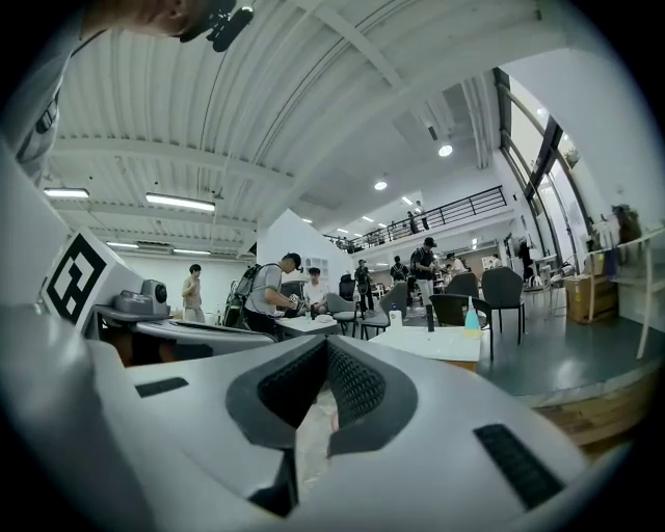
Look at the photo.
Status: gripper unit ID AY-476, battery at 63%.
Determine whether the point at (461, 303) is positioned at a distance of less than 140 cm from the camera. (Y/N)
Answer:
Y
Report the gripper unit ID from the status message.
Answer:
AY-476
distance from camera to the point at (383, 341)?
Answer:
86 cm
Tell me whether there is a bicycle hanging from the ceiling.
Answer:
No, there isn't.
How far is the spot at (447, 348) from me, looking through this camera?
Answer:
60 cm
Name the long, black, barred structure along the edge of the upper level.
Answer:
It is a railing.
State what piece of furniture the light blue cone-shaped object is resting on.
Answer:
A white-topped table.
